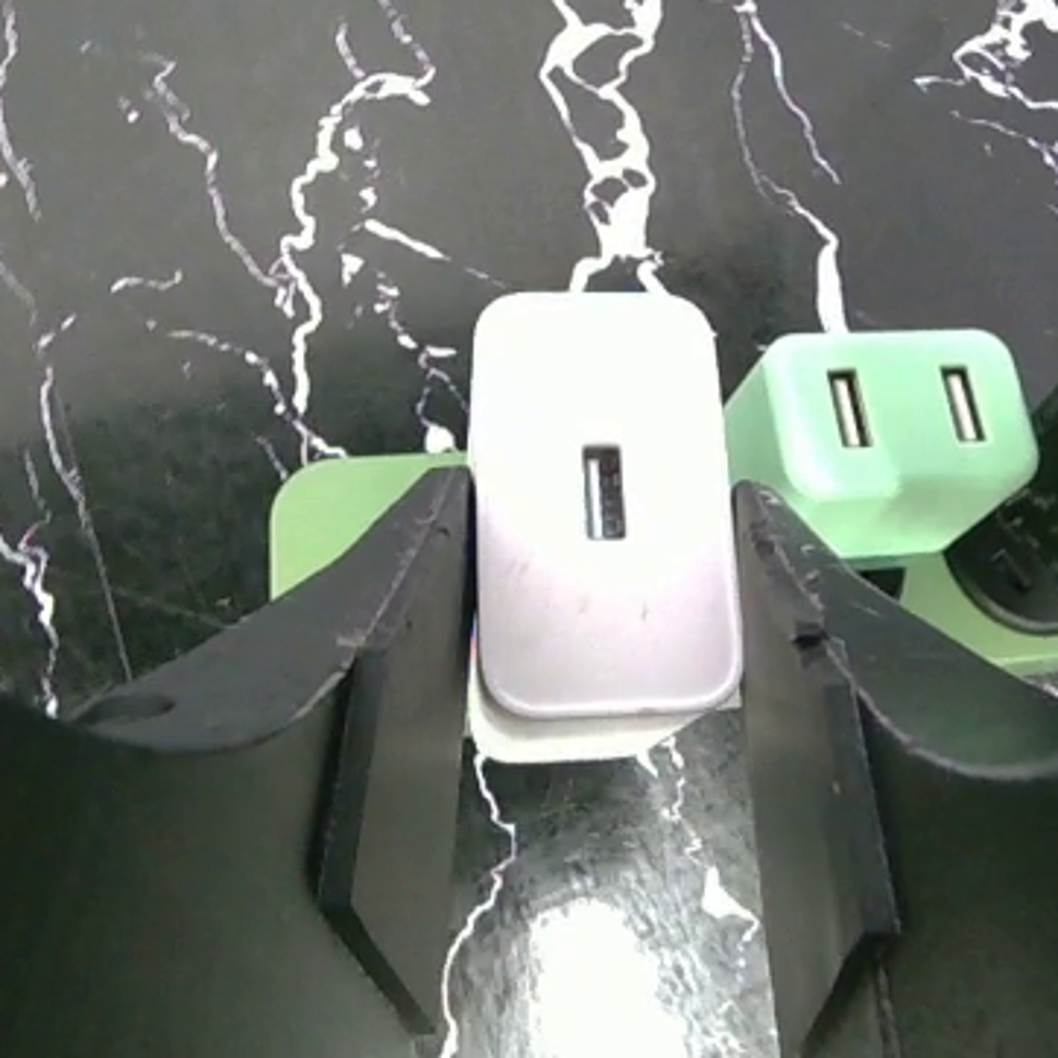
Q1. Which side of the mint-green plug at pixel (901, 439), right or left in the camera view, faces away from the white plug at pixel (600, 606)?
1) left
2) right
A1. 2

Q2. If someone named the wrong side of the mint-green plug at pixel (901, 439) for the white plug at pixel (600, 606) from the camera's view, which side would the error say: left or right?
1) right
2) left
A2. 1

